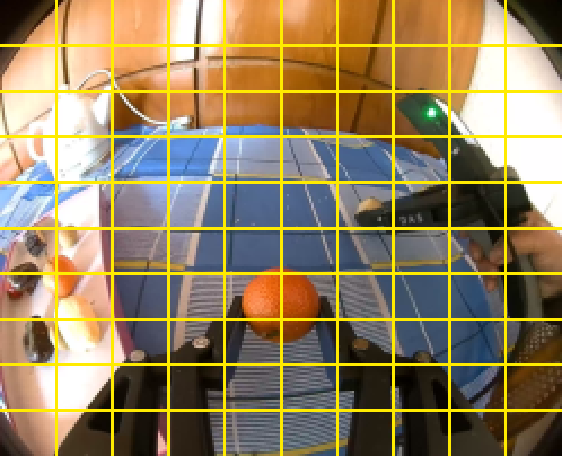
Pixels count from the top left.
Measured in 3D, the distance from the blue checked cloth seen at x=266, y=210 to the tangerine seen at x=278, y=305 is 16.7 cm.
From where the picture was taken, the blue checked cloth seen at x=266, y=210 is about 24.8 cm away.
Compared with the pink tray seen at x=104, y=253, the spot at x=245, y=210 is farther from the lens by 9.5 cm.
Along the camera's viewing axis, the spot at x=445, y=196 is 11.0 cm out.
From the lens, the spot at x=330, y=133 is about 45.8 cm away.
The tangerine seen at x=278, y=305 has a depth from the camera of 9.6 cm.
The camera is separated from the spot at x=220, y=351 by 7.2 cm.
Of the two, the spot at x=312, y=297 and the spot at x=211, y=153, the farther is the spot at x=211, y=153.
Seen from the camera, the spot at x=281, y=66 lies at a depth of 34.9 cm.
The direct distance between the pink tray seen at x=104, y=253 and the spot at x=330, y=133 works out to 50.1 cm.
